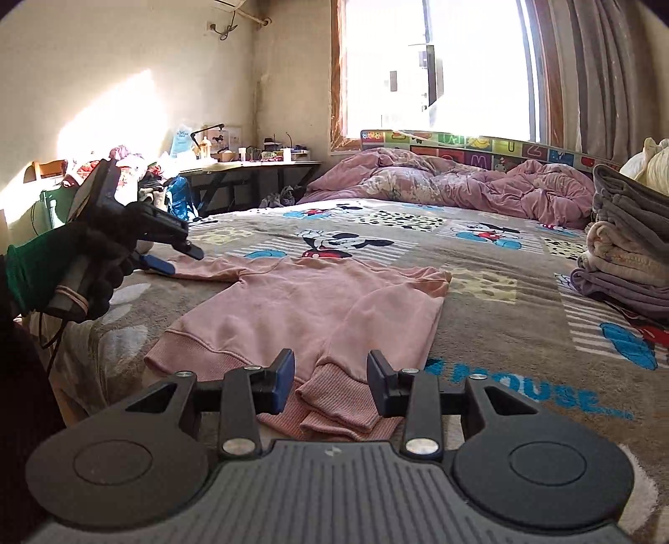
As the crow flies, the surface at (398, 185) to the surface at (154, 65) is 5.7 ft.
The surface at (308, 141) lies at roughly 7.0 ft from the camera.
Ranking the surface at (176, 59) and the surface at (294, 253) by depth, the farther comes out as the surface at (176, 59).
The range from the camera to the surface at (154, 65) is 4.6 ft.
